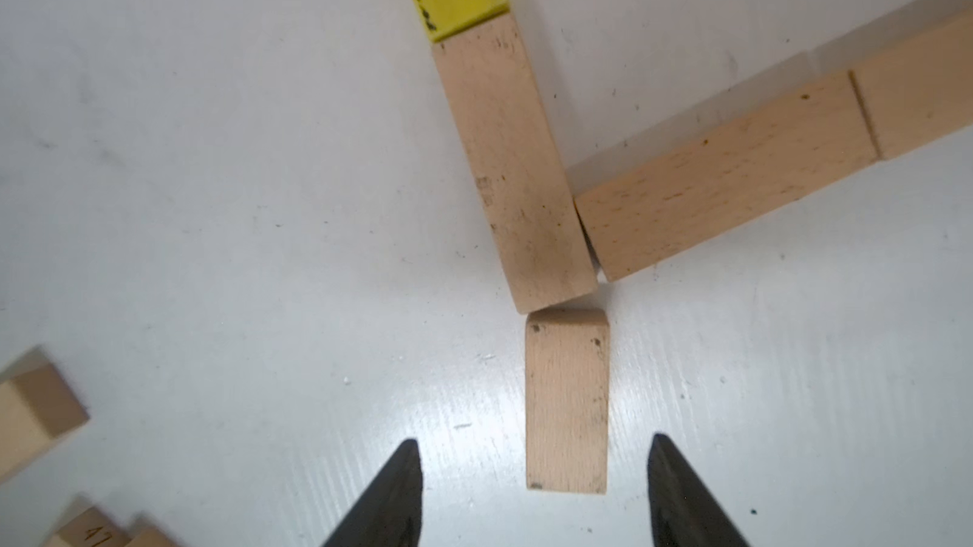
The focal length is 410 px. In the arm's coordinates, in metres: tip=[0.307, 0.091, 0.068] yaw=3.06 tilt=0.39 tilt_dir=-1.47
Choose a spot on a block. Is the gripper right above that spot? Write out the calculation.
Block: at (565, 348)
Going straight down, the gripper lands at: (533, 375)
Offset right in the picture ≈ 0.011 m
Offset up in the picture ≈ 0.010 m
Picture right, in the arm's axes = (cos(yaw), sin(yaw)) = (cos(3.06), sin(3.06)) = (-0.997, 0.082)
Picture up, in the arm's axes = (-sin(yaw), cos(yaw)) = (-0.082, -0.997)
Move = offset right · picture right + offset up · picture up = 0.011 · (-0.997, 0.082) + 0.010 · (-0.082, -0.997) = (-0.012, -0.009) m
Target = tip + move = (0.307, 0.091) + (-0.012, -0.009) = (0.295, 0.082) m
Length of the move = √((-0.012)² + (-0.009)²) = 0.015 m
Lined up (within 0.02 m)? 0.015 < 0.02, so yes
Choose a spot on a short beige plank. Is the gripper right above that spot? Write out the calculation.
Short beige plank: at (784, 151)
Going straight down, the gripper lands at: (533, 375)
Offset right in the picture ≈ 0.078 m
Offset up in the picture ≈ 0.073 m
Picture right, in the arm's axes = (cos(yaw), sin(yaw)) = (cos(3.06), sin(3.06)) = (-0.997, 0.082)
Picture up, in the arm's axes = (-sin(yaw), cos(yaw)) = (-0.082, -0.997)
Move = offset right · picture right + offset up · picture up = 0.078 · (-0.997, 0.082) + 0.073 · (-0.082, -0.997) = (-0.084, -0.066) m
Target = tip + move = (0.307, 0.091) + (-0.084, -0.066) = (0.223, 0.025) m
Length of the move = √((-0.084)² + (-0.066)²) = 0.107 m
Lined up (within 0.02 m)? 0.107 ≥ 0.02, so no
